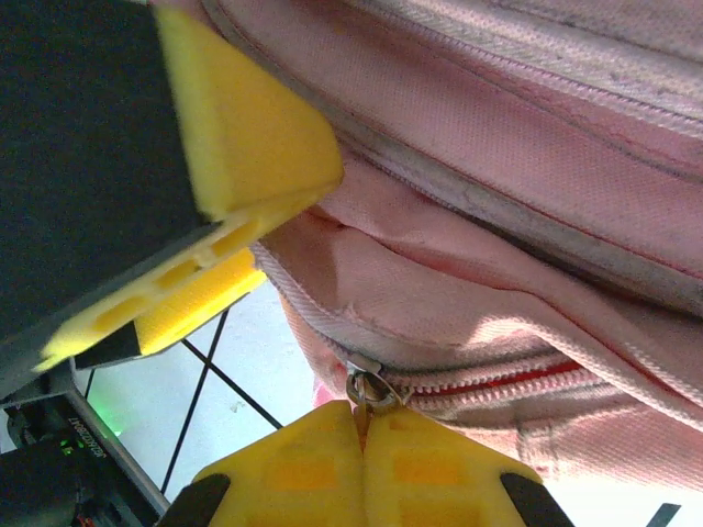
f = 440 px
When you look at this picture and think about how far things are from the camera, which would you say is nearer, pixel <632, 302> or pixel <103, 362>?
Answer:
Pixel <632, 302> is nearer.
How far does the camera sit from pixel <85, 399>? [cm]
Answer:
31.8 centimetres or so.
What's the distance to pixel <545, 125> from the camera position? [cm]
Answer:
9.2 centimetres, roughly.
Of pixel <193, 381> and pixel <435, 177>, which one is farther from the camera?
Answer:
The farther one is pixel <193, 381>.
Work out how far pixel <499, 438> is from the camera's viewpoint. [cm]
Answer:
Roughly 10.1 centimetres from the viewpoint.
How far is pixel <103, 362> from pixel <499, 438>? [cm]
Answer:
That's roughly 10.4 centimetres.
